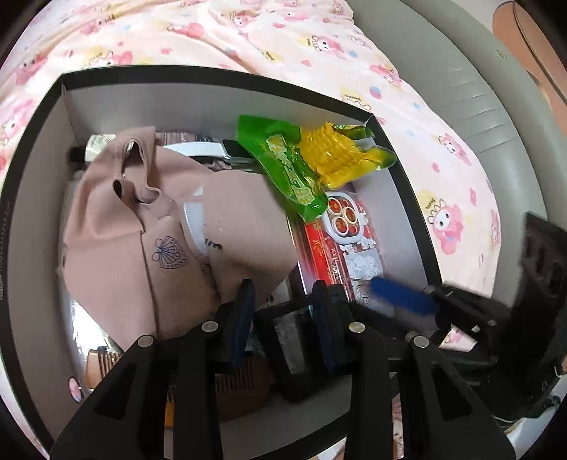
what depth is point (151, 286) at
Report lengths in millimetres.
88 millimeters
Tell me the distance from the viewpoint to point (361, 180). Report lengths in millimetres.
232 millimeters
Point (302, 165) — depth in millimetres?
191 millimeters
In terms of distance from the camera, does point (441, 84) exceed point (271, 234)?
yes
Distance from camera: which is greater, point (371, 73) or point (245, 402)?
point (371, 73)
